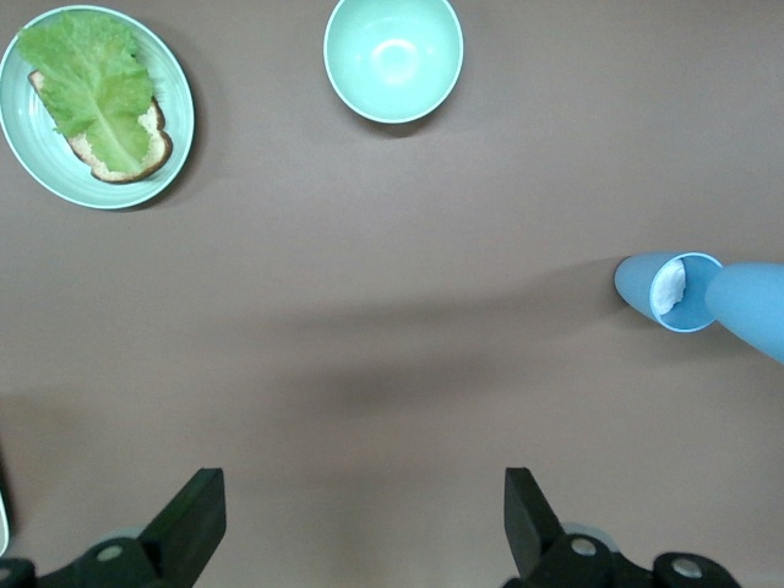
<question>Required end-effector translation to the mid-blue cup near (744, 297), in m? Format: JSON Positive means left and up and forward.</question>
<answer>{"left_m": -0.310, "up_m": 0.043, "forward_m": 0.246}</answer>
